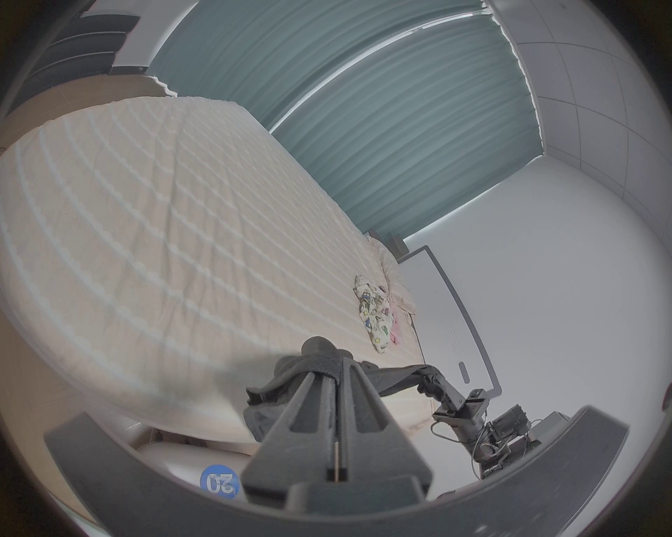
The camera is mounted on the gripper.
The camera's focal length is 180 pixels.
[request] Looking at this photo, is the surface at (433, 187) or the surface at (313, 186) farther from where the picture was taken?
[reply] the surface at (433, 187)
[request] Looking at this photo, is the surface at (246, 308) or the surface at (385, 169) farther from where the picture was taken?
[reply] the surface at (385, 169)
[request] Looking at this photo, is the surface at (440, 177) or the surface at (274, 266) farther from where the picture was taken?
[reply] the surface at (440, 177)
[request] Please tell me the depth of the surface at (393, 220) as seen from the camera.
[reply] 1.95m
